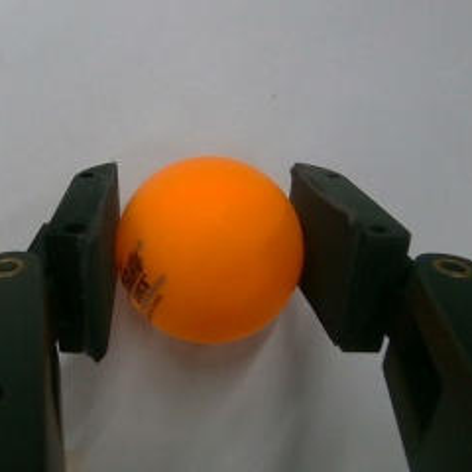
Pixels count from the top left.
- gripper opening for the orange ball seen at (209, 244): 1.5in
